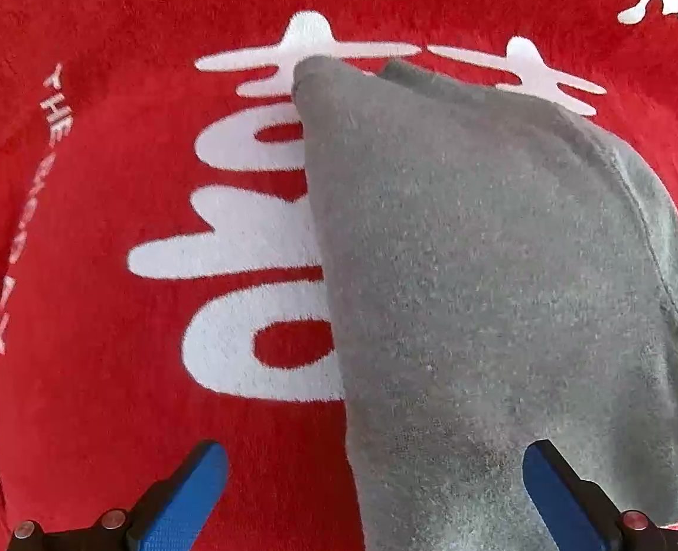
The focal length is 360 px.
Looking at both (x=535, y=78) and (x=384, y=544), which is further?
(x=535, y=78)

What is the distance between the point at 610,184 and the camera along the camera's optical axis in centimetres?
14.5

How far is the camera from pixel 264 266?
19.2cm

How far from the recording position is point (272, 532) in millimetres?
150

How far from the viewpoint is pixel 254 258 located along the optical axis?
19.4 centimetres

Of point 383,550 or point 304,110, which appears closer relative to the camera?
point 383,550

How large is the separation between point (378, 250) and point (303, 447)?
10.2 centimetres

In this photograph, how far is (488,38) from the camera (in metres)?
0.273

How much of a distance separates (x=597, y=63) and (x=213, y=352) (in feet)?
1.477

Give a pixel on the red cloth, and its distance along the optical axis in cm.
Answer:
(77, 348), 18.6 cm

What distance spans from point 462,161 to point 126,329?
197mm

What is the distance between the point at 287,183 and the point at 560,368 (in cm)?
17.4

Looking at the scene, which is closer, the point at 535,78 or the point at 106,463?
the point at 106,463

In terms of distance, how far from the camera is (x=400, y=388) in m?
0.114

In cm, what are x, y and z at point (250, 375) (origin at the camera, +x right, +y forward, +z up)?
(-4.5, 17.3, -4.8)

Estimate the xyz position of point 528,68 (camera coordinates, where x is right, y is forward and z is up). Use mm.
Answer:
(166, 269, 203)

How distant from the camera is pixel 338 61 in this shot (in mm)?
199

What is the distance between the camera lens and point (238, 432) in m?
0.165

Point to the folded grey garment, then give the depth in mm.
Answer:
(490, 301), 124 mm
